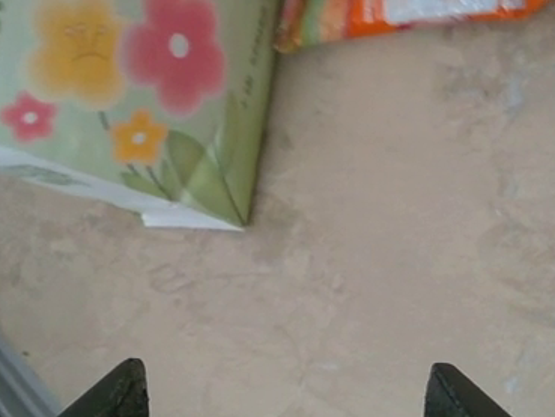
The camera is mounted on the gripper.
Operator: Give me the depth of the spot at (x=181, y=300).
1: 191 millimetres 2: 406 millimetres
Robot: 2
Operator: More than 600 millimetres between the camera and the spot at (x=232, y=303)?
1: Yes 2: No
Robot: 2
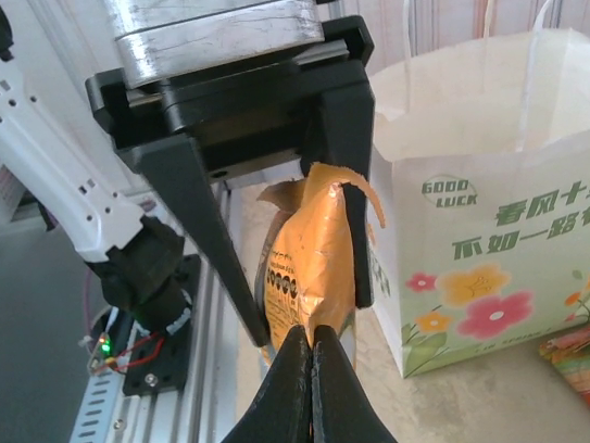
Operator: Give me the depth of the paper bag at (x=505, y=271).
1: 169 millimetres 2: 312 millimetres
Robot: 2
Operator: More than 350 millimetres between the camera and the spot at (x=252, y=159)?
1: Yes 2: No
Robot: 2
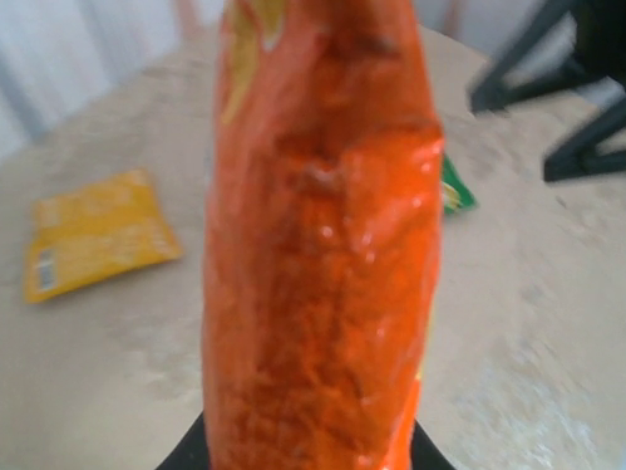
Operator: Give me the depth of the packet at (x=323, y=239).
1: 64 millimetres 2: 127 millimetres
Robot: 1
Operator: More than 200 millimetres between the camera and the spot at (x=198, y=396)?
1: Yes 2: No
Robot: 1
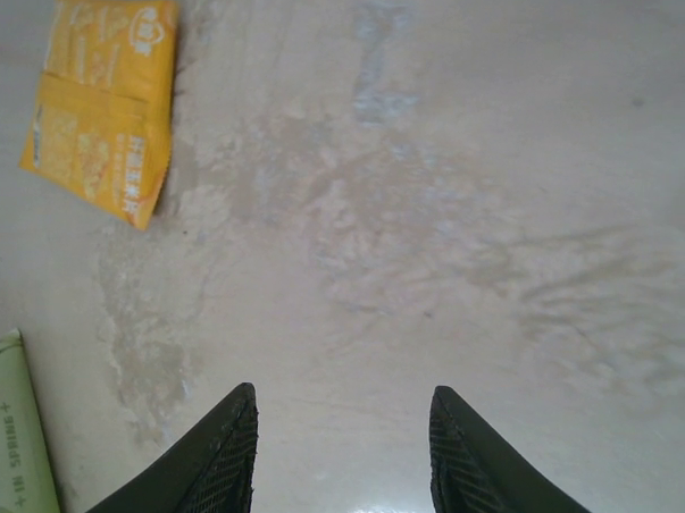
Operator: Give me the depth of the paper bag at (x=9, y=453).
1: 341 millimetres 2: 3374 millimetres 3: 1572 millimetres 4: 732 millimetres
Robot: 1
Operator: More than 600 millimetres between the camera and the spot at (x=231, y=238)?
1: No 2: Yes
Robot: 1
